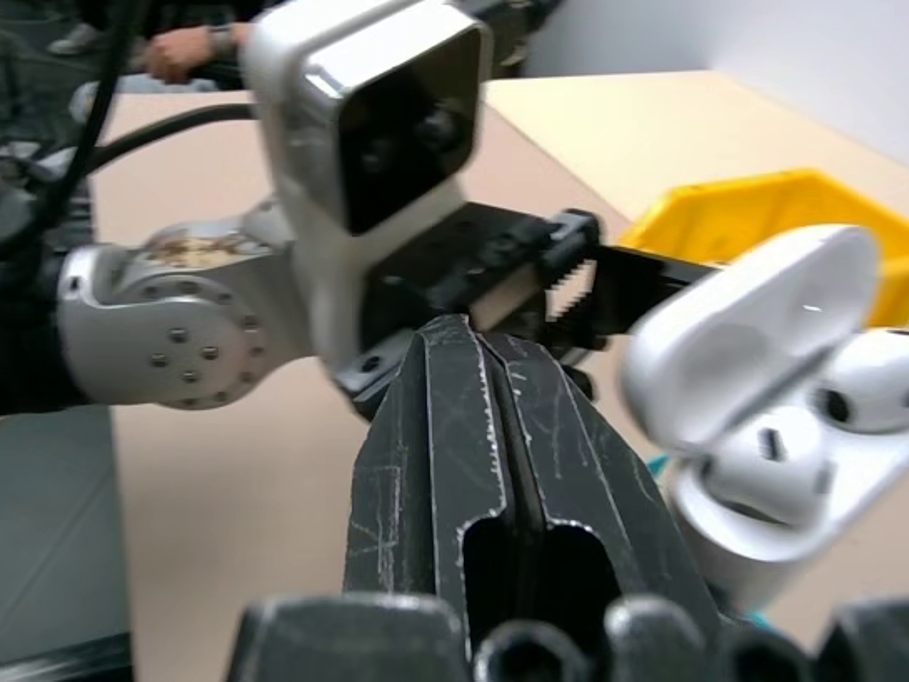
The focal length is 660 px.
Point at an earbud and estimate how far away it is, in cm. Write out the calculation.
Location: (878, 382)
Edge pixels: (882, 329), (882, 432)
Span in pixels = 432 - 329 = 103 px
Physical span: about 1.9 cm
Distance = focal length * physical span / span in pixels = 660 * 1.9 / 103 = 12.2 cm
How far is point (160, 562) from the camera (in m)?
0.27
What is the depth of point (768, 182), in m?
0.47
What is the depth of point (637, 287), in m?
0.18
